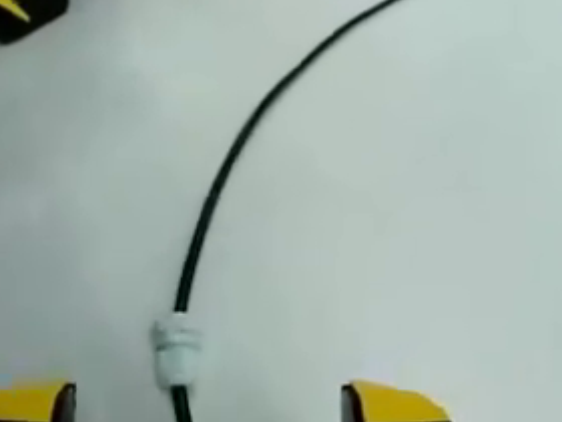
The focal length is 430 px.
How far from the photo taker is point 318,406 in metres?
0.173

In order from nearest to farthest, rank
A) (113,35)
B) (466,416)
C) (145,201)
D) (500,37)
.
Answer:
1. (466,416)
2. (145,201)
3. (500,37)
4. (113,35)

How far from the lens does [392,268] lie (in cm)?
20.8

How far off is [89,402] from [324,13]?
339 mm

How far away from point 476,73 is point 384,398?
0.271 meters

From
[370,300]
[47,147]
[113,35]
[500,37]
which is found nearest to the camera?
[370,300]

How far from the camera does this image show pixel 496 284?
19.8 centimetres

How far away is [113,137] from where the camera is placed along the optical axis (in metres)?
0.271

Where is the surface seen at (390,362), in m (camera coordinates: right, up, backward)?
(0.052, -0.069, -0.182)

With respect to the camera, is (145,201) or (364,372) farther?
(145,201)

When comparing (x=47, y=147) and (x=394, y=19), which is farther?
(x=394, y=19)

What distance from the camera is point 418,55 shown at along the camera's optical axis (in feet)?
0.988

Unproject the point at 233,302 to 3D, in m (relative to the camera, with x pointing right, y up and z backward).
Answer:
(-0.022, -0.045, -0.203)

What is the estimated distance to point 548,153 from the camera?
242 millimetres

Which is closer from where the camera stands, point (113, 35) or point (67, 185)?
point (67, 185)

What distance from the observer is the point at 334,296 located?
202mm

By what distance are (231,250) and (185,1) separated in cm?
28.2

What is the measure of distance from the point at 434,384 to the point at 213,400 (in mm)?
100

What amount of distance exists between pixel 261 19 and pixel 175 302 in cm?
25.7

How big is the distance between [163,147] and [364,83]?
145mm

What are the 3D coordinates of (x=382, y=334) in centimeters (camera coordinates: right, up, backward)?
(4.9, -5.7, -19.0)

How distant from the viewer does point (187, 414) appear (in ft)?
0.554

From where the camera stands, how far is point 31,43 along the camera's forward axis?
0.365 metres
